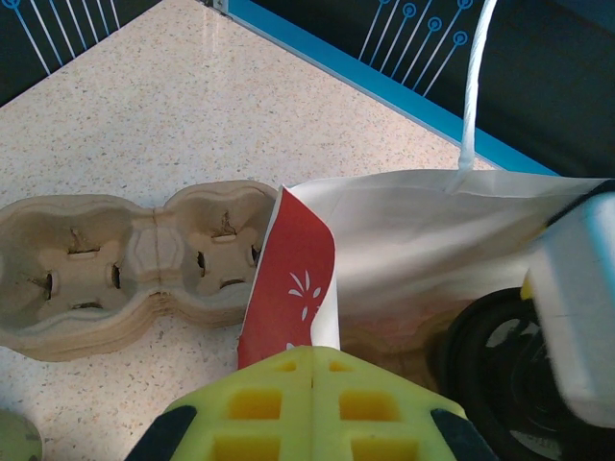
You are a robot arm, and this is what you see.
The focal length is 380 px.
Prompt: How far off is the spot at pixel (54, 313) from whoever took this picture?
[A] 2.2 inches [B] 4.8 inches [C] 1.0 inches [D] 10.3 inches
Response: D

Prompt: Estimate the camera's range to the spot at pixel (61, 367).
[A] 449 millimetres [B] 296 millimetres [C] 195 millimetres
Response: B

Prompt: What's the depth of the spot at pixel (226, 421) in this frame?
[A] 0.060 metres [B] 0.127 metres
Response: A

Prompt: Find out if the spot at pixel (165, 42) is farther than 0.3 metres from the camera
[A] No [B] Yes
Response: B

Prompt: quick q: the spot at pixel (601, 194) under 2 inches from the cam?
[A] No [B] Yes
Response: A

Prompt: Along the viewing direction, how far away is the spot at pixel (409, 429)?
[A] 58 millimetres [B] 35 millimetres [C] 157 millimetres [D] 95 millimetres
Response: A

